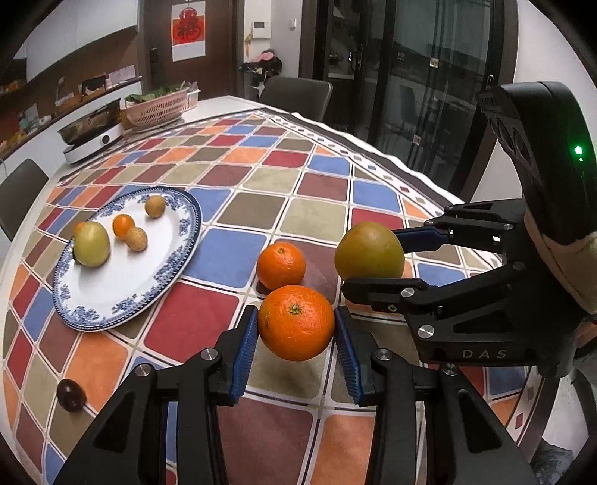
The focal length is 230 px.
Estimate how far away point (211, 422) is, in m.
0.049
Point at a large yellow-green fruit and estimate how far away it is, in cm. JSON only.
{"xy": [369, 251], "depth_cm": 13.8}
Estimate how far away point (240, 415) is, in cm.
12.2
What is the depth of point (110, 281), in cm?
18.0
